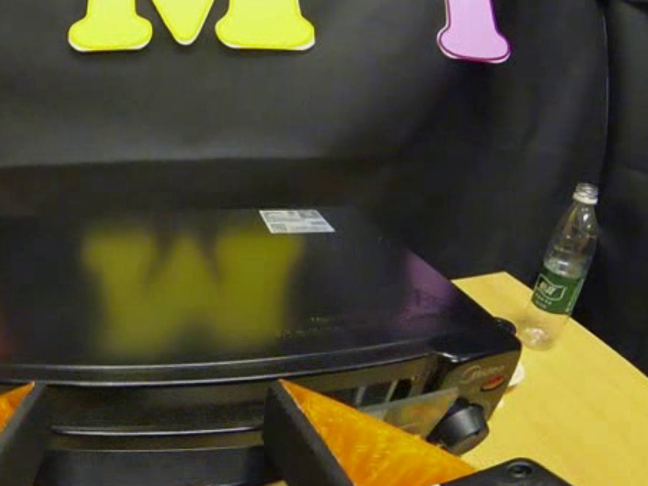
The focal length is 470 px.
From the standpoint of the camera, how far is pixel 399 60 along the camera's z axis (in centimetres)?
60.8

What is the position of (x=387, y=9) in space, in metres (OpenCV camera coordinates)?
(0.117, -0.363, 0.575)

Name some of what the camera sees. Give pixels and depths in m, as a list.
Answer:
- electric oven (172, 333): 0.171 m

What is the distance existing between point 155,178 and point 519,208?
634 millimetres

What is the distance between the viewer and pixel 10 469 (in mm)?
84

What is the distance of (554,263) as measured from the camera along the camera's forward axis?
1.480 feet

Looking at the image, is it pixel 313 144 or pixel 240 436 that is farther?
pixel 313 144

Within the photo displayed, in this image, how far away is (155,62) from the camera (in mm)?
476

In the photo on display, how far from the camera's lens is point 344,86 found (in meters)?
0.58

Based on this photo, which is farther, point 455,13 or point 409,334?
point 455,13

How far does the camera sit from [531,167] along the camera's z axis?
772 millimetres

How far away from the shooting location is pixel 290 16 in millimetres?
525

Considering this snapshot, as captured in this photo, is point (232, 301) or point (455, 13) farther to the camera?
point (455, 13)

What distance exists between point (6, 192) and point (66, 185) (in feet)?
0.26

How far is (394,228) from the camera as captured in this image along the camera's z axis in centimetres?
69.8

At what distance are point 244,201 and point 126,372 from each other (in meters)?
0.46

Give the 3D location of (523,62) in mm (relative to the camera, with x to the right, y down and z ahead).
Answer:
(381, -333, 699)

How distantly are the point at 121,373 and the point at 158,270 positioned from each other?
92 mm
